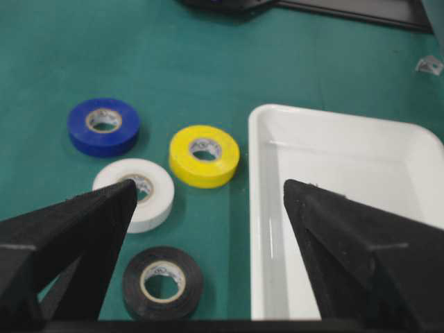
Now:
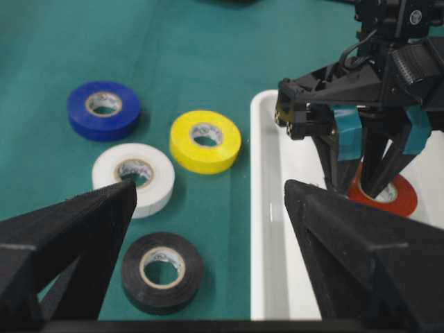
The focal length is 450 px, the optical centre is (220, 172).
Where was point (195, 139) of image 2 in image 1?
[194, 153]
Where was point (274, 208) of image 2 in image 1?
[273, 221]
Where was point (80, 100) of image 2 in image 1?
[81, 117]
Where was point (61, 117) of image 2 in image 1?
[61, 134]
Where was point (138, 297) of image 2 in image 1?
[138, 312]
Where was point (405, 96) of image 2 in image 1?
moved
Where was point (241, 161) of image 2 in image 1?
[239, 175]
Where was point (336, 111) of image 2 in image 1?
moved
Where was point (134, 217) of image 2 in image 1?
[134, 232]
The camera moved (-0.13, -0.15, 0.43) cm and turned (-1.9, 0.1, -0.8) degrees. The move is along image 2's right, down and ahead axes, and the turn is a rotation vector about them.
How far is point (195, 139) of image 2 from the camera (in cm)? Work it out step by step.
Same point in image 1: (194, 153)
Lens distortion: small
Corrected for the turn = (194, 153) rotated by (1.9, -0.1, 0.8) degrees = (194, 138)
Disparity in x = 194 - 195 = -1 px, too small to triangulate
Depth ≈ 47.7 cm
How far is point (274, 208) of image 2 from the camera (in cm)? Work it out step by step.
Same point in image 1: (273, 221)
Lens distortion: small
Corrected for the turn = (273, 221) rotated by (1.9, -0.1, 0.8) degrees = (271, 207)
Disparity in x = 271 - 274 = -3 px, too small to triangulate
Depth ≈ 43.7 cm
